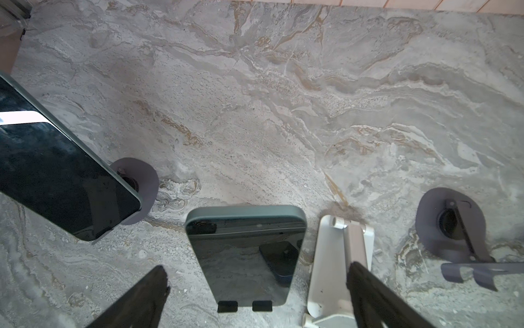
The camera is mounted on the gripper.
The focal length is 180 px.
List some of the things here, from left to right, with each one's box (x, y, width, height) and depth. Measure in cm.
gray phone holder: [110, 157, 49, 68]; 25.3 cm
smartphone: [185, 206, 122, 106]; 12.5 cm
white plastic phone stand: [302, 215, 72, 113]; 22.3 cm
gray phone holder: [416, 188, 108, 103]; 22.6 cm

